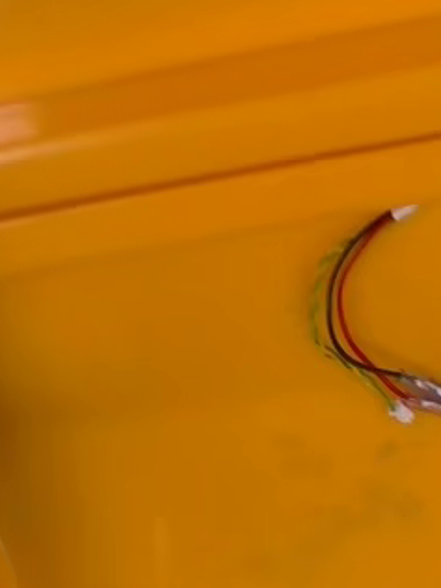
The depth of pixel (x=406, y=454) is 10.9 inches.
The depth of pixel (x=436, y=129) is 6.5 inches.
The depth of pixel (x=15, y=436) is 11.4 inches.
The depth of pixel (x=43, y=302) is 10.4 inches.
The depth of pixel (x=302, y=244) is 9.7 inches.
The depth of pixel (x=255, y=28) is 8.7 inches.
In this image, the depth of pixel (x=427, y=574) is roughly 11.8 inches.
